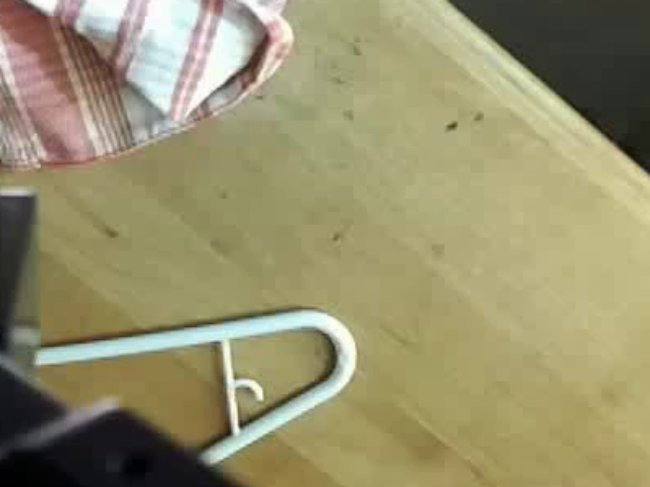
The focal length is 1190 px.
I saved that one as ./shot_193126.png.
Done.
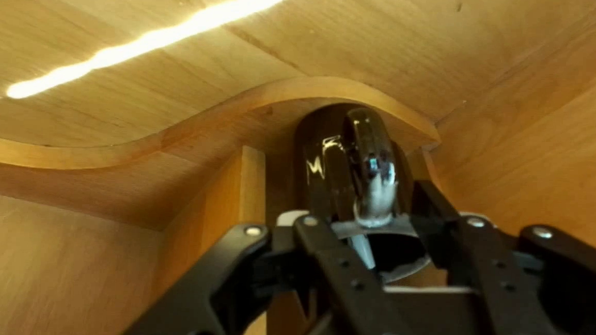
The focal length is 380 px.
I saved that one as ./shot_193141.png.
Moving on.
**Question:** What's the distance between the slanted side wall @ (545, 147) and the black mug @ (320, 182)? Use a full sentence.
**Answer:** The distance of the slanted side wall @ (545, 147) from the black mug @ (320, 182) is about 13.0 centimeters.

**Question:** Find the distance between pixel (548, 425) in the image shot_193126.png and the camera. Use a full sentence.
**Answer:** From the lens, pixel (548, 425) in the image shot_193126.png is about 57.7 centimeters away.

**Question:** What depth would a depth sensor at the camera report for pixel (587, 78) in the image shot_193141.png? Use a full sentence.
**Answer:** Pixel (587, 78) in the image shot_193141.png has a depth from the camera of 19.6 centimeters.

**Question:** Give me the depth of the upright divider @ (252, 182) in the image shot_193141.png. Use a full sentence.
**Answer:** From the look of it, the upright divider @ (252, 182) in the image shot_193141.png is 23.4 centimeters from the camera.

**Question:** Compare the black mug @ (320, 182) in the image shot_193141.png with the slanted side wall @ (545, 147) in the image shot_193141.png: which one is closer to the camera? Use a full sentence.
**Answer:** From the camera's viewpoint, the closer of the black mug @ (320, 182) in the image shot_193141.png and the slanted side wall @ (545, 147) in the image shot_193141.png is the black mug.

